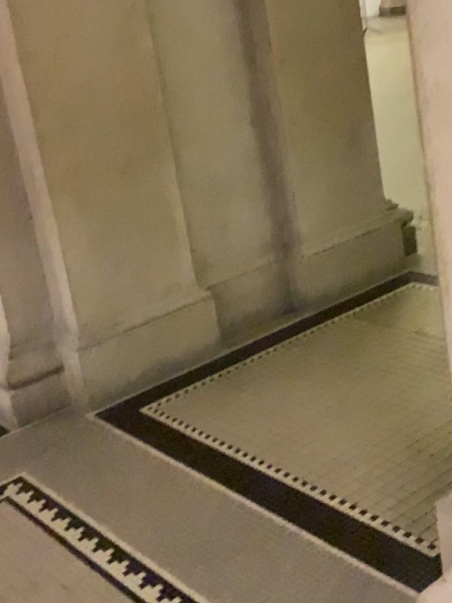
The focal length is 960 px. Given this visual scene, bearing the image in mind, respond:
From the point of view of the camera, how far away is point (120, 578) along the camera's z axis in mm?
2502

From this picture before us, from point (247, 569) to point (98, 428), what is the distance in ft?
3.54

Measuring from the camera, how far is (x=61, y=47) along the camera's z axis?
3256 mm

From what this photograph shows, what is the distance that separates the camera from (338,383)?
11.1ft

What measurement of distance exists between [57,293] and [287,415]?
924mm

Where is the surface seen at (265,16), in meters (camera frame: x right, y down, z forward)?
(0.16, -1.15, 3.80)

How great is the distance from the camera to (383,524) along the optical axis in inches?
98.3

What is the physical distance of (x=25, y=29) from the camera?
10.5 feet

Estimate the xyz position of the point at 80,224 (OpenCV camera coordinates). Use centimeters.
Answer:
(-52, -27, 341)

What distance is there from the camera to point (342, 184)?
4183 mm

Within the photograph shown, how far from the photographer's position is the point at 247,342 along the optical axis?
3.91 m

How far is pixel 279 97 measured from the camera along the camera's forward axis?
3918 millimetres

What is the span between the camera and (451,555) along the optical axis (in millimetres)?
2135

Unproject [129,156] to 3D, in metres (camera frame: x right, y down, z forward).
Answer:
(-0.35, -0.53, 3.50)

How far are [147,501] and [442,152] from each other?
63.8 inches
